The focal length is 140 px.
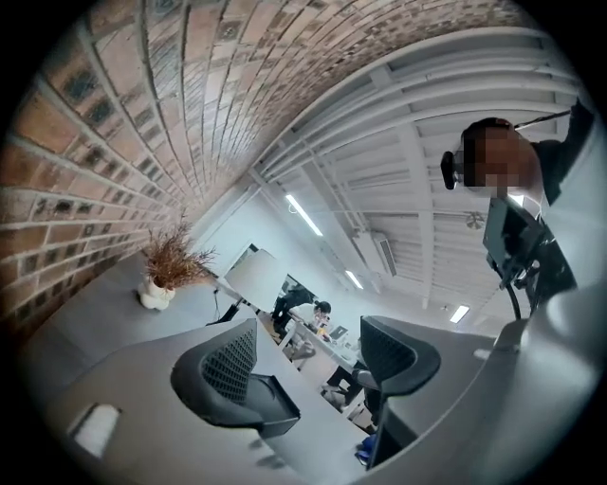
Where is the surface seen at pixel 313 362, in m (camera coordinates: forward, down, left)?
(1.676, 1.670, -0.090)

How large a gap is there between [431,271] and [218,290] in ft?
10.978

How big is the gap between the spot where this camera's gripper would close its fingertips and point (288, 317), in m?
2.269

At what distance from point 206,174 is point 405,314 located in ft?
16.370

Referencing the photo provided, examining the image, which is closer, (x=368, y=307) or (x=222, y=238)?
(x=222, y=238)

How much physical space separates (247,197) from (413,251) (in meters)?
3.848

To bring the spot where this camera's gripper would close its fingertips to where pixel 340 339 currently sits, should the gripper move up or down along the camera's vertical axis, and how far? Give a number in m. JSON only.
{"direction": "down", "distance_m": 1.228}

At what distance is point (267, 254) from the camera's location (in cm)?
49.5

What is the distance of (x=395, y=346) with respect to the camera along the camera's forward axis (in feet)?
0.209

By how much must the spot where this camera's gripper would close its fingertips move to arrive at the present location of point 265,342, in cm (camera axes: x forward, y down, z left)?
(52.9, 45.7, 22.5)

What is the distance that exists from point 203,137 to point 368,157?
1.885m

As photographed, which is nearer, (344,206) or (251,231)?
(344,206)

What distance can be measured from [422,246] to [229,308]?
2715 mm

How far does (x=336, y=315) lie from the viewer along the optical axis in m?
4.192

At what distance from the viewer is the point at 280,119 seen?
3.156 ft

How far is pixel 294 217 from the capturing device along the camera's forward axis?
355.1 centimetres

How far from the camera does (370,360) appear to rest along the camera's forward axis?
8.3 cm

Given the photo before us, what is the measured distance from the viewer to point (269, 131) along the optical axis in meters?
1.098

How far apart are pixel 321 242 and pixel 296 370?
3608 millimetres

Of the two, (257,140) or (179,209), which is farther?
(257,140)

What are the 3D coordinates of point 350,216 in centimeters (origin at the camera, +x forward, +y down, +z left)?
(253.9, -50.8, -79.5)

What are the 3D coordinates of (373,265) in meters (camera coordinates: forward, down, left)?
(3.285, 0.529, -1.609)

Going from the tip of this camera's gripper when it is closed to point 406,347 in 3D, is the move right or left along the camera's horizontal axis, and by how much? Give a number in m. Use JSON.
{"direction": "right", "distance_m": 0.043}

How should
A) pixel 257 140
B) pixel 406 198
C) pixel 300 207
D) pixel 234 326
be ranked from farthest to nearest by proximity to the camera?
pixel 300 207, pixel 406 198, pixel 257 140, pixel 234 326

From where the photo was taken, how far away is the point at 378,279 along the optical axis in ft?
13.301

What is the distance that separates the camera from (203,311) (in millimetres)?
499

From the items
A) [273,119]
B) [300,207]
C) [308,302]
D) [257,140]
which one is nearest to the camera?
[273,119]
